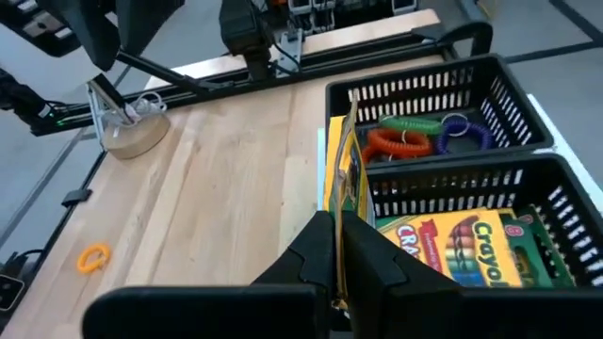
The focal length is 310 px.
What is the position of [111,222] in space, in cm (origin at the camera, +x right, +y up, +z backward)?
(-34.0, -9.1, -53.9)

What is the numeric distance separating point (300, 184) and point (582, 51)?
2213mm

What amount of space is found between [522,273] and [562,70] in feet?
7.032

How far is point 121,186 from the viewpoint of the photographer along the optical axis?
59.5 centimetres

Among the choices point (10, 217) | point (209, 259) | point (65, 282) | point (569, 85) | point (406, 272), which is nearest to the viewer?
point (406, 272)

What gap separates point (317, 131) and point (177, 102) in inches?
14.60

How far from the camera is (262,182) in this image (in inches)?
20.09

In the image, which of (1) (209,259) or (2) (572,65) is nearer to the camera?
(1) (209,259)

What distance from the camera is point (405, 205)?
0.785 feet

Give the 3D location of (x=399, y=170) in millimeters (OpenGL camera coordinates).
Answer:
(70, 0, -221)

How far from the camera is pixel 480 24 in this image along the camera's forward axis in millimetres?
561

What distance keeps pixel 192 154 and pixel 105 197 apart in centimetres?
18.7

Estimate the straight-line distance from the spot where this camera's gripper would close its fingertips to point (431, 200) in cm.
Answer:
15.2

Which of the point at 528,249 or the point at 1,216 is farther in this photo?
the point at 1,216

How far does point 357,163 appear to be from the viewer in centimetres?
13.1

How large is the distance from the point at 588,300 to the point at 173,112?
0.779 m

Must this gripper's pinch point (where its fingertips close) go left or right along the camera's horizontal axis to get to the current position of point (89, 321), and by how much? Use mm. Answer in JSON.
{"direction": "left", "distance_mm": 36}

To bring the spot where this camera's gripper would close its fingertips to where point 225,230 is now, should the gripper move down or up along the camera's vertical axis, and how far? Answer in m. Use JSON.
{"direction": "down", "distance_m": 0.071}

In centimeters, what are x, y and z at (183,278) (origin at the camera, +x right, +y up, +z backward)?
(-17.0, -15.2, -43.3)

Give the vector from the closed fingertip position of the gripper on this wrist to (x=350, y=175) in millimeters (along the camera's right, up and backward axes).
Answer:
(8, 17, -10)

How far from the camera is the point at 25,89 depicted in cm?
74.8

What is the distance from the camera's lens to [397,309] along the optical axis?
0.053 m

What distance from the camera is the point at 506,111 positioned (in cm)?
25.5

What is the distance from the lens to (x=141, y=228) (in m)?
0.512

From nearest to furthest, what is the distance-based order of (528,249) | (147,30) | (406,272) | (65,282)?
(406,272)
(528,249)
(147,30)
(65,282)

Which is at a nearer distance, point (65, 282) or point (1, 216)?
point (65, 282)

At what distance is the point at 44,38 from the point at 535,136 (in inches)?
15.80
